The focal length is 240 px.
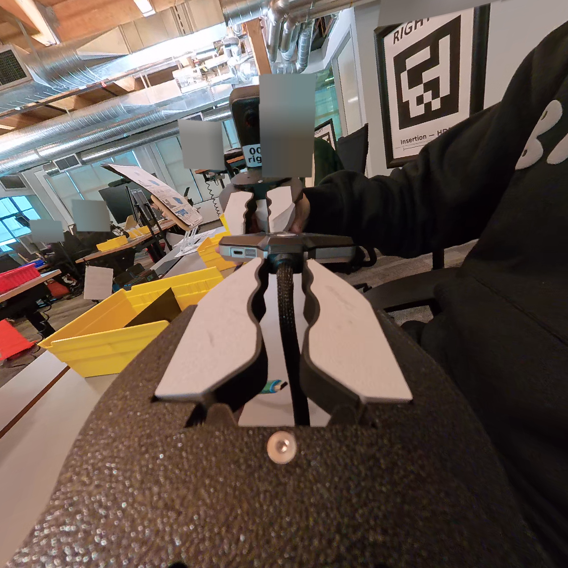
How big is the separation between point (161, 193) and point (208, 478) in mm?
1457

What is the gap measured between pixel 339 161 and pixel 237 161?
1.874m

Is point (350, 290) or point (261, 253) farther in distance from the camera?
point (261, 253)

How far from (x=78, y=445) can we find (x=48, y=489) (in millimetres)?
395

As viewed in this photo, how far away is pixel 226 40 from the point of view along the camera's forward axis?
3.156 metres

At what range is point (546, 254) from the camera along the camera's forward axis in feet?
0.701

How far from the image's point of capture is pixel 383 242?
0.391m

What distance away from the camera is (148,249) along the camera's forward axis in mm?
4187

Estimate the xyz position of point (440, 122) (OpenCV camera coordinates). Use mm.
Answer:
(350, -359, 531)

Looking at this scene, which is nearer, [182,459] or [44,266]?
[182,459]

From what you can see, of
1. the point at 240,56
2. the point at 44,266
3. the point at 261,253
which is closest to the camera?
the point at 261,253

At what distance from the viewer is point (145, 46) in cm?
269.6

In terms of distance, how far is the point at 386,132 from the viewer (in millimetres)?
655

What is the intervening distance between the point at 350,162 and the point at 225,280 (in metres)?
1.286

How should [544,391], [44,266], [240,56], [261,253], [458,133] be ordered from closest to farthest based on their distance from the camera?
1. [261,253]
2. [544,391]
3. [458,133]
4. [240,56]
5. [44,266]

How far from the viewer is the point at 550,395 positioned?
178 mm

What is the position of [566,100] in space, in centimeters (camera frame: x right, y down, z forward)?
(24.3, -15.8, 20.5)

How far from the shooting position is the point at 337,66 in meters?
3.996

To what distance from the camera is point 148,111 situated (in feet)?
15.728

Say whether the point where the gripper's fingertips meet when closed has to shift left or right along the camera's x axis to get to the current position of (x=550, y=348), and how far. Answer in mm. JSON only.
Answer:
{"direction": "right", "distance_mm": 211}

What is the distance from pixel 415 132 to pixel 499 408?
2.059ft

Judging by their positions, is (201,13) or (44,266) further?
(44,266)

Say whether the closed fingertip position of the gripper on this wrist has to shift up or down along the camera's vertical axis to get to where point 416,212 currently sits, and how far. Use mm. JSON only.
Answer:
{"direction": "up", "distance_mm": 100}

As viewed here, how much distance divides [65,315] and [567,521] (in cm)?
472.2

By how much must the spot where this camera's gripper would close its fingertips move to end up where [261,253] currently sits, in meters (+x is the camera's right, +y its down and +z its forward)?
(-0.014, -0.009, 0.012)

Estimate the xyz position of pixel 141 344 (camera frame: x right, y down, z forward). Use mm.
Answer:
(-241, 103, 403)

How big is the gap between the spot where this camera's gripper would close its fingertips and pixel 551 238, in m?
0.248
